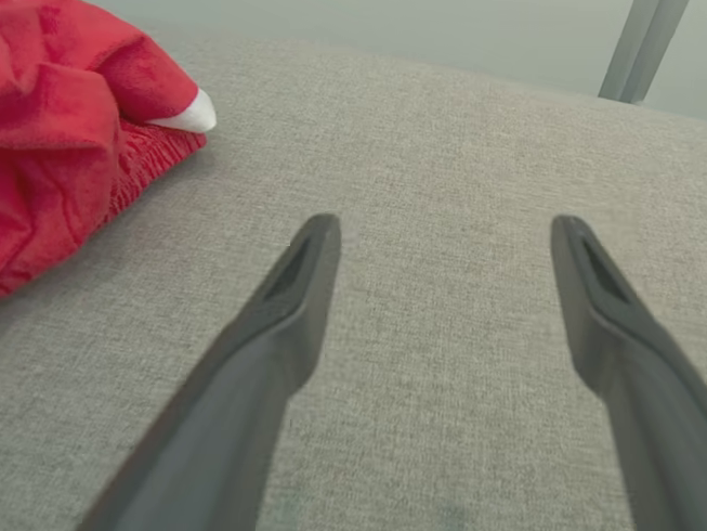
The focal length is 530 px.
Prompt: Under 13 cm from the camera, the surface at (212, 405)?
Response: yep

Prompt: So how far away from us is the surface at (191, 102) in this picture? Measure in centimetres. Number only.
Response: 23.6

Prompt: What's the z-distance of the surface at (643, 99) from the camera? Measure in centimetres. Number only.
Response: 67.8

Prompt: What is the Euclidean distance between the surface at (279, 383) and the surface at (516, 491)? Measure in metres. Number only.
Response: 0.117

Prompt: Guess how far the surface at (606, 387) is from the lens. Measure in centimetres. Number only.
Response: 7.7

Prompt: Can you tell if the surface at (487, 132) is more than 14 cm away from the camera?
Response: yep

